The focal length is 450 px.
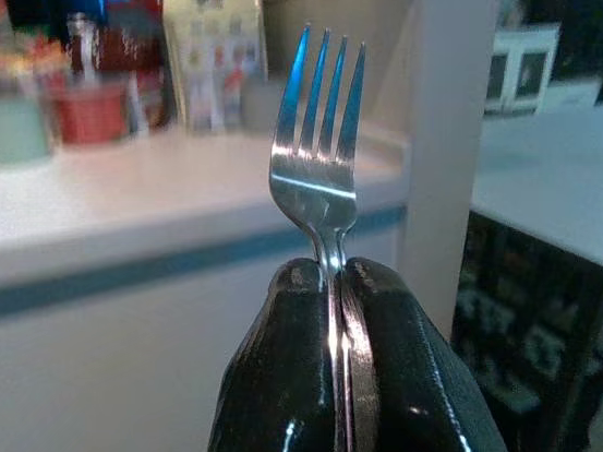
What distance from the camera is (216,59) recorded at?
0.674 m

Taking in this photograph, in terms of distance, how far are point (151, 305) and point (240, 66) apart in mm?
432

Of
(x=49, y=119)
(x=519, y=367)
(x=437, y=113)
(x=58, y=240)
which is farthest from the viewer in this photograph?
(x=519, y=367)

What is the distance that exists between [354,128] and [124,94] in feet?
1.935

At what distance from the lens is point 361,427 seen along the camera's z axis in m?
0.063

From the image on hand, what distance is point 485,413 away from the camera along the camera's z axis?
6.0cm

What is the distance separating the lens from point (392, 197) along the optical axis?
17.54 inches

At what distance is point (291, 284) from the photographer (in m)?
0.082

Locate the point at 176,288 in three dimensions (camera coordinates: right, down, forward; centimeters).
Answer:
(-11.7, 5.9, 40.9)

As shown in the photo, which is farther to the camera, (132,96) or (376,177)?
(132,96)

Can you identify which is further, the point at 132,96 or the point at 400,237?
the point at 132,96

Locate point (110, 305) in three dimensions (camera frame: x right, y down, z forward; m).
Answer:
(-0.172, 0.072, 0.393)

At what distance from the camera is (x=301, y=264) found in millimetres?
91

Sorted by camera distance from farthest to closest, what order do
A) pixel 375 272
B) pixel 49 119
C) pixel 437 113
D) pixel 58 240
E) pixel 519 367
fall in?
1. pixel 519 367
2. pixel 49 119
3. pixel 437 113
4. pixel 58 240
5. pixel 375 272

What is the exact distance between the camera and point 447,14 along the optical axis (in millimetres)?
412

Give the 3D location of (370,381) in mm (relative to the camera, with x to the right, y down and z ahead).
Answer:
(10, 23, 64)

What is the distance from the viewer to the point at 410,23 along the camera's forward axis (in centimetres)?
42.0

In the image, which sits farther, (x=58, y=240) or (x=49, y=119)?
(x=49, y=119)

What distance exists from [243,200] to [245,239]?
0.120 ft

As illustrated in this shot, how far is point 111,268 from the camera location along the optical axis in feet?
1.238

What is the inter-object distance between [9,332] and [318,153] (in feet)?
1.211

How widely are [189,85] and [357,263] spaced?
65.2cm

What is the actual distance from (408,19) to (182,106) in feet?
1.288
